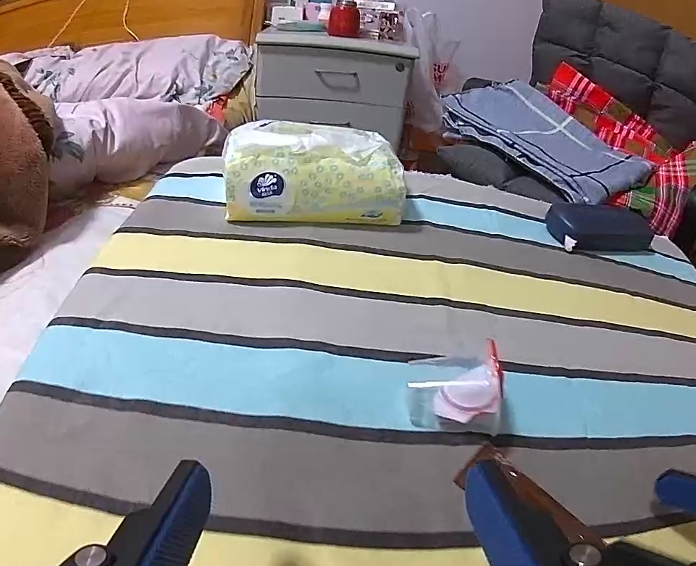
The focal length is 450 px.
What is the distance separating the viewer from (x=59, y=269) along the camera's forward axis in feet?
1.42

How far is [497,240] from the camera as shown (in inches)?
14.13

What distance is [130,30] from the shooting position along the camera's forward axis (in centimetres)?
117.5

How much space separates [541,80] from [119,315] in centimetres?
94.6

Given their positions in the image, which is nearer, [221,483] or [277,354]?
[221,483]

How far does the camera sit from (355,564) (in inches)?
5.49

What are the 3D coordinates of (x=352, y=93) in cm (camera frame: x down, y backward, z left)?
(-48.4, -105.7, -1.2)

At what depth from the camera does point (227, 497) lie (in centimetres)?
15.5

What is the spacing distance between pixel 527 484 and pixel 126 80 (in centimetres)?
115.8

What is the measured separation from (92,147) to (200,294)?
1.465 ft

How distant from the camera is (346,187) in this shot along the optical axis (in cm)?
31.8

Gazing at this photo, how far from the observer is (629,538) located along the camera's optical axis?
6.03 inches

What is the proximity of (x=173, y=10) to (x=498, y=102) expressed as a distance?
1.07 meters

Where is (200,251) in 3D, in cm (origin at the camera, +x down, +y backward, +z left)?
(-2.3, -29.1, 10.0)

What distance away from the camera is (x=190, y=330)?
0.755ft

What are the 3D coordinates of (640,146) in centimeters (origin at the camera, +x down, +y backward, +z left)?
(-29.5, -72.3, -57.9)

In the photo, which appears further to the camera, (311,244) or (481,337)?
(311,244)

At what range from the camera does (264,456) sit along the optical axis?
17.4 centimetres

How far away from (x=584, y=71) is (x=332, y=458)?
0.93 meters

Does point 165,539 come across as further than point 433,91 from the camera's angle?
No

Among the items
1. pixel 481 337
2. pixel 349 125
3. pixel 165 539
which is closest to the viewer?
pixel 165 539

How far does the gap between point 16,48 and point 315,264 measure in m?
1.68

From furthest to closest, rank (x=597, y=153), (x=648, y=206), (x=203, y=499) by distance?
(x=597, y=153)
(x=648, y=206)
(x=203, y=499)
